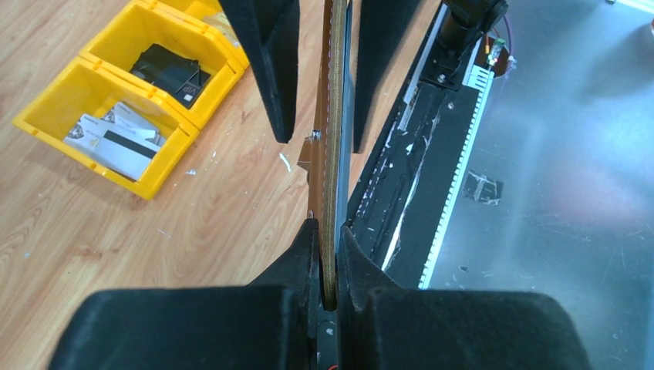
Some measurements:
### Would the gripper still be short of the yellow bins @ [154, 185] after advancing 10 centimetres in the direction it points?
yes

### Tell me which way, left or right, the TCP should go for the yellow bins @ [154, 185]. Tell me briefly.
Hmm, left.

